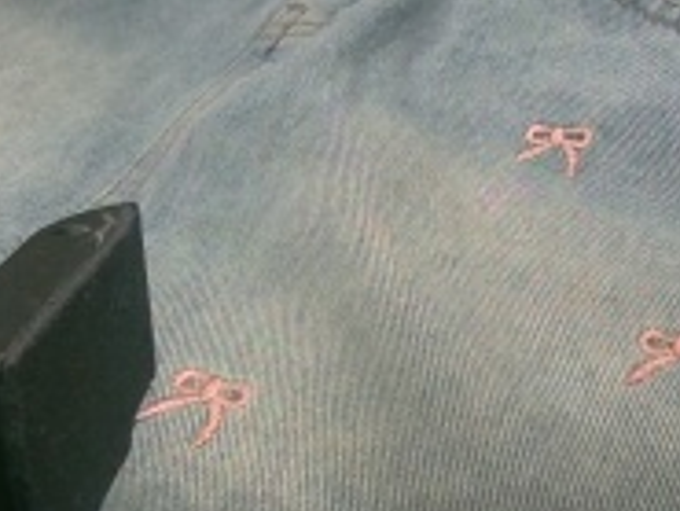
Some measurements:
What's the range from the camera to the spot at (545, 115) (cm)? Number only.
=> 20.0
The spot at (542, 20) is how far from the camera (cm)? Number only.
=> 21.8
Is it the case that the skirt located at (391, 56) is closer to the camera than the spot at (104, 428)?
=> Nope.
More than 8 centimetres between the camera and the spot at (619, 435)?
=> Yep.
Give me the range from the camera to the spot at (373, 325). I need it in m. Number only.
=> 0.163
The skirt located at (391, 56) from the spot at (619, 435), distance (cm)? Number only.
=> 12.0
